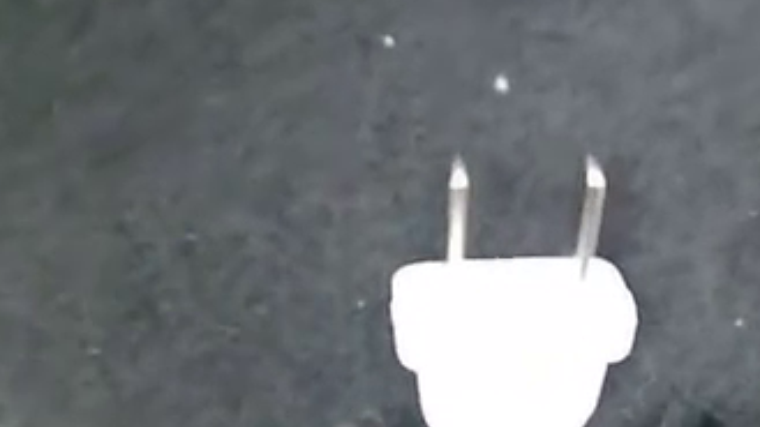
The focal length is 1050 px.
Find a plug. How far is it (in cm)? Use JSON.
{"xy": [511, 342], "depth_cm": 11.1}
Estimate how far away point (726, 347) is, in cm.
11.9
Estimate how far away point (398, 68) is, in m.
0.10
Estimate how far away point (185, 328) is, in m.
0.12
